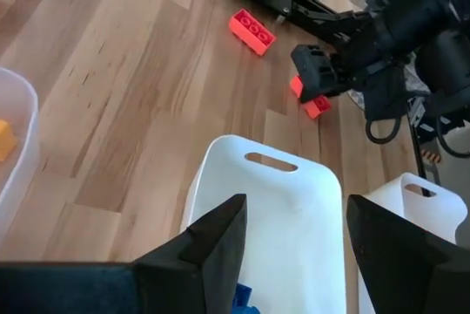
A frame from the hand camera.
<question>In image coordinates where x increases rightward, what sign, positive or negative, does the horizontal displacement from the yellow block at (x=10, y=143) to the orange-red block at (x=244, y=25) have?</question>
<answer>positive</answer>
<question>From the camera's view, which side of the yellow block at (x=10, y=143) faces away from the orange-red block at (x=244, y=25), left or right, so a sideways reach there won't hit the orange-red block at (x=244, y=25)?</question>
<answer>left</answer>
<question>Applying a synthetic depth-of-field filter focused right near the lens, which would lose less detail, the orange-red block at (x=244, y=25) or the yellow block at (x=10, y=143)?</question>
<answer>the yellow block</answer>
